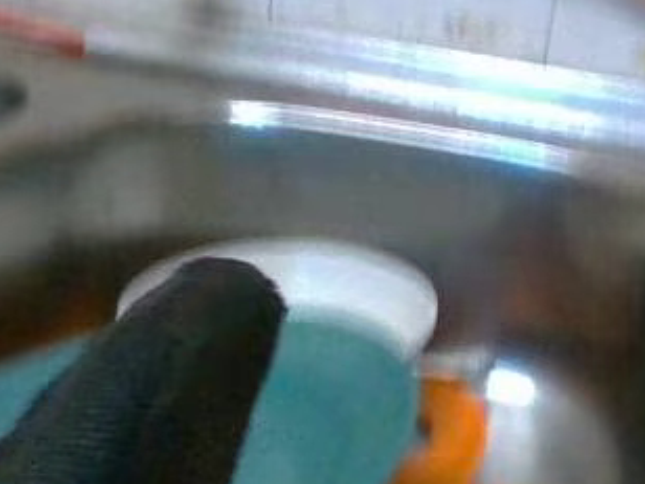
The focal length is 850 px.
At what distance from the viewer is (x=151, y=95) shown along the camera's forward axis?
1.687 feet

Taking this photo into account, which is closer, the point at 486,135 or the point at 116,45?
the point at 486,135

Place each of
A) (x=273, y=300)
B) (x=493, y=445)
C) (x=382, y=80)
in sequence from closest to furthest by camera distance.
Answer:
1. (x=273, y=300)
2. (x=493, y=445)
3. (x=382, y=80)

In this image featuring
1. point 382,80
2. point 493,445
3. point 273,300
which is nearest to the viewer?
point 273,300

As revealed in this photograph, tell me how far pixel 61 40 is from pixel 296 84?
0.165m

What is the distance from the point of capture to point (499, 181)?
442mm

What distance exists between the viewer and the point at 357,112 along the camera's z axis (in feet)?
1.643

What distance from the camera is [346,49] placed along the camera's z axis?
1.767 feet

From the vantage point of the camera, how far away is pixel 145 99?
19.95 inches

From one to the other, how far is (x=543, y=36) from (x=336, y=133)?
14.4cm

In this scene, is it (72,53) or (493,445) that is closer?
(493,445)

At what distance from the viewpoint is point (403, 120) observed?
0.477 meters

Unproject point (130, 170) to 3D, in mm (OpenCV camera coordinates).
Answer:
(-104, -40, 484)

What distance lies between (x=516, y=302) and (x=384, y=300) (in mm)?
73

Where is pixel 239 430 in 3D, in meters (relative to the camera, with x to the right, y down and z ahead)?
(-0.008, 0.019, 0.090)

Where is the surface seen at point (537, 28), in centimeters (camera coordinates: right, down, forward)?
(13.1, -13.0, 49.7)

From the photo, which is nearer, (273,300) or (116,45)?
(273,300)

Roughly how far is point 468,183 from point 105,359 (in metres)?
0.387

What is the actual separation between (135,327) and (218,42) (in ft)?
1.619

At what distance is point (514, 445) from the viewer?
0.440 meters

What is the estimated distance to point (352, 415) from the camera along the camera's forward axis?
0.297 metres

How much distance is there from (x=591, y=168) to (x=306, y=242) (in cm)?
16.8

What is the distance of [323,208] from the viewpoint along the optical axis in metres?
0.484
